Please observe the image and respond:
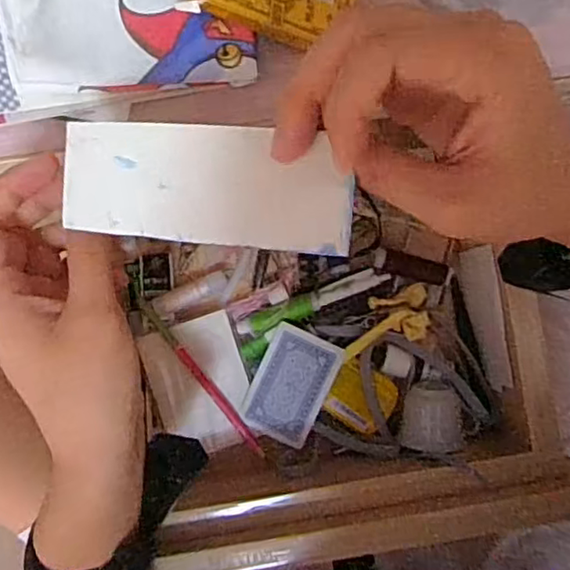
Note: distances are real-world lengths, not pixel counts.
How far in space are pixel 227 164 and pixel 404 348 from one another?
0.28 m

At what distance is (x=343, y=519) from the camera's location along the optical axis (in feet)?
1.52

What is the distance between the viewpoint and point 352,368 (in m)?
0.48

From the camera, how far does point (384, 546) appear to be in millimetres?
458

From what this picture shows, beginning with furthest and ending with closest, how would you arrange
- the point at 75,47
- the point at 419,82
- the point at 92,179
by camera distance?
the point at 75,47 > the point at 92,179 > the point at 419,82

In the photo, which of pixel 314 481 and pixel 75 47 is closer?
pixel 75 47

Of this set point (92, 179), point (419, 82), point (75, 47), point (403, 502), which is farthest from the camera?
point (403, 502)

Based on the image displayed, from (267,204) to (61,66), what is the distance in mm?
159

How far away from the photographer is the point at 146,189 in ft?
0.85

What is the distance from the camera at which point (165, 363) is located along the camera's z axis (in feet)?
1.62

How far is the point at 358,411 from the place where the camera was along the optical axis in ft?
1.56

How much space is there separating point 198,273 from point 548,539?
323mm

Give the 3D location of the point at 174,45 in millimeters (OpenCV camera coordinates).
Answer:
(-61, -134, 339)

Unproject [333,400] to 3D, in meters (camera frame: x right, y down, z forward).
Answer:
(0.038, 0.091, 0.478)

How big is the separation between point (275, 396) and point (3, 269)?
0.834 ft

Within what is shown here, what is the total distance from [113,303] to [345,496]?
0.28m

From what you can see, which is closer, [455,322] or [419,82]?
[419,82]

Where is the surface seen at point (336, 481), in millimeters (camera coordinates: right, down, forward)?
(39, 151, 467)

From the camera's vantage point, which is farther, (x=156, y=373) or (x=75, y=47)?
(x=156, y=373)

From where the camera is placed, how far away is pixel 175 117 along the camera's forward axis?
375 millimetres

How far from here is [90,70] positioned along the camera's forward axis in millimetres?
326

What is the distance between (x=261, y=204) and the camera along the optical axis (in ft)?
0.81

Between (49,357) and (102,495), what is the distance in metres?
0.07
